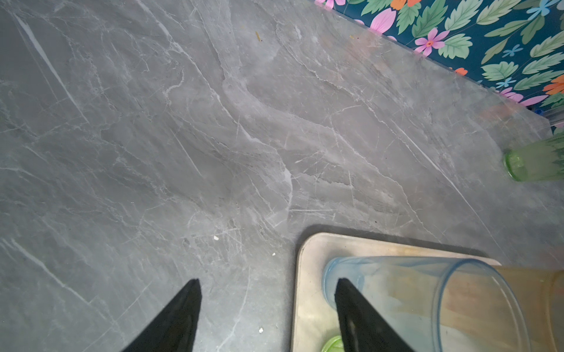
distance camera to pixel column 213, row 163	24.0cm
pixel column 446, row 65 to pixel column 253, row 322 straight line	65.3cm
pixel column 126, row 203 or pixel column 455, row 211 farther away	Pixel column 455, row 211
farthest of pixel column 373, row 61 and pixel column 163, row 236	Pixel column 373, row 61
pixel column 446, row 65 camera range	47.7cm
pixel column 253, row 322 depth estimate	21.4cm
